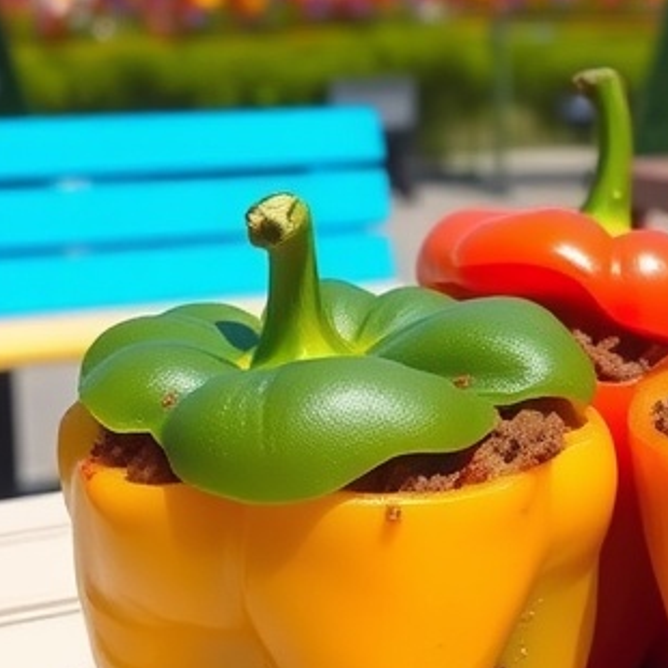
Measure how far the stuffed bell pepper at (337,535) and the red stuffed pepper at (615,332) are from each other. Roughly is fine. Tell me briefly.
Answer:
Best guess: 0.06m.
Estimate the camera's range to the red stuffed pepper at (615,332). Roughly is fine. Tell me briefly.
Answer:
It's roughly 0.49m from the lens.
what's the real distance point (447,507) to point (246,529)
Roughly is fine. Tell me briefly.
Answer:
I'd say 0.03m.
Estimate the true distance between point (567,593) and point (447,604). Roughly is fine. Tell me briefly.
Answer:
Somewhere around 0.02m.
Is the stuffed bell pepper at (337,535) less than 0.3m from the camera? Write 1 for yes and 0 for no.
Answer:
0
